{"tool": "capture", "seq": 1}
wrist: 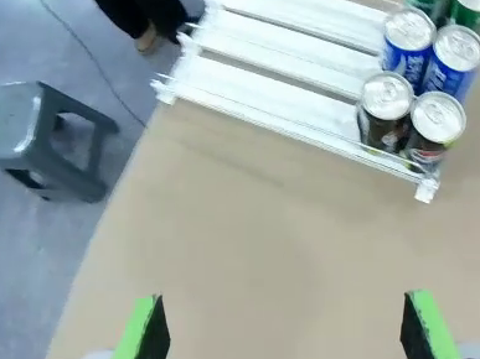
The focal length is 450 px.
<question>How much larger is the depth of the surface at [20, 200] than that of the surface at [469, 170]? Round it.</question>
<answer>approximately 122 cm</answer>
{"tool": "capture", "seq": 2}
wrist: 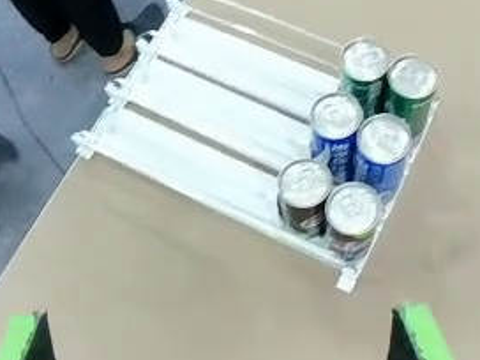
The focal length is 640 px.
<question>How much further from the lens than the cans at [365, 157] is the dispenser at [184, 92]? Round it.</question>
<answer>approximately 20 cm</answer>
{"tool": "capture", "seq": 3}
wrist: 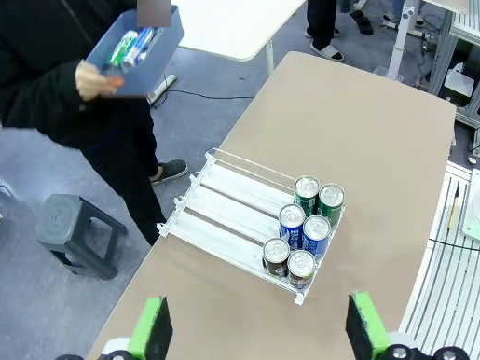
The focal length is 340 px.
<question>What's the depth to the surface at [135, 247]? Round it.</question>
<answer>approximately 178 cm</answer>
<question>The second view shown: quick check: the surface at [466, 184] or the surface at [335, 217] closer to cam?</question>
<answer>the surface at [335, 217]</answer>
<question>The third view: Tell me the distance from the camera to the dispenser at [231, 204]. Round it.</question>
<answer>approximately 81 cm</answer>
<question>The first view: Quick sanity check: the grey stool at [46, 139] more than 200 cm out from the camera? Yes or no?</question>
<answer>no</answer>
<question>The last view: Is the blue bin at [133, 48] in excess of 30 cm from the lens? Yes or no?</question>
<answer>yes</answer>
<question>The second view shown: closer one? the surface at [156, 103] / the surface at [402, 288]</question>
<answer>the surface at [402, 288]</answer>
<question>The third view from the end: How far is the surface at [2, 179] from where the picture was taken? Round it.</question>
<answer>approximately 176 cm</answer>
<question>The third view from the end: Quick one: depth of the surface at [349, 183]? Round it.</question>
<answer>approximately 52 cm</answer>
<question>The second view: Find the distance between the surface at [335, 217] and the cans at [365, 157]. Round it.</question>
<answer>approximately 6 cm</answer>
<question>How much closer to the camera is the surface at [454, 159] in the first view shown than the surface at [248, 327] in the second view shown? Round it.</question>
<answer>20 cm</answer>
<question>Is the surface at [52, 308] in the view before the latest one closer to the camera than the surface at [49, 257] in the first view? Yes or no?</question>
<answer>yes</answer>
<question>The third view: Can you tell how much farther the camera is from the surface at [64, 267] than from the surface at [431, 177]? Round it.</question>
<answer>approximately 97 cm</answer>
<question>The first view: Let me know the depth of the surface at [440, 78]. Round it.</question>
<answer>approximately 41 cm</answer>
